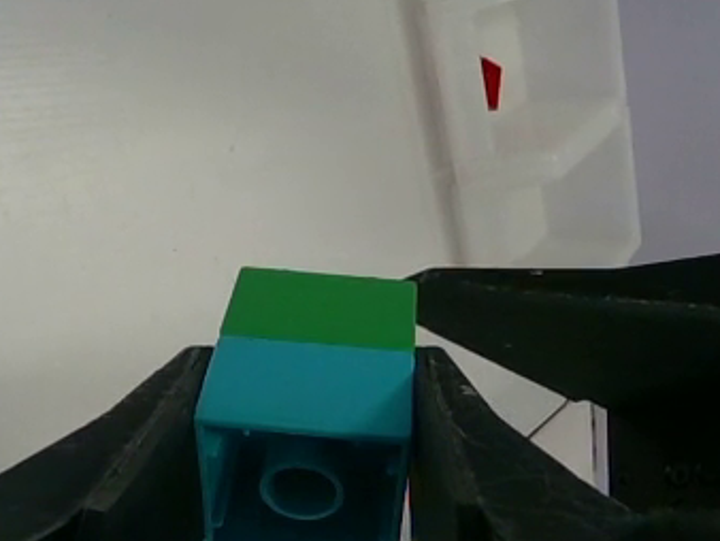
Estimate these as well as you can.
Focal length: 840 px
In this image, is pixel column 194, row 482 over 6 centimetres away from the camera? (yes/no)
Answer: yes
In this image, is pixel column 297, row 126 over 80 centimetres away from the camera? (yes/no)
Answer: no
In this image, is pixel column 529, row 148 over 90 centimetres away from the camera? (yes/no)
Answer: no
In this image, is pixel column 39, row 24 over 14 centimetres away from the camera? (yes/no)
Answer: yes
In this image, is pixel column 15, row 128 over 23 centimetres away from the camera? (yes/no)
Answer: yes
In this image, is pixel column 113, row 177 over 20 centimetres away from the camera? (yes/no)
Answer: yes
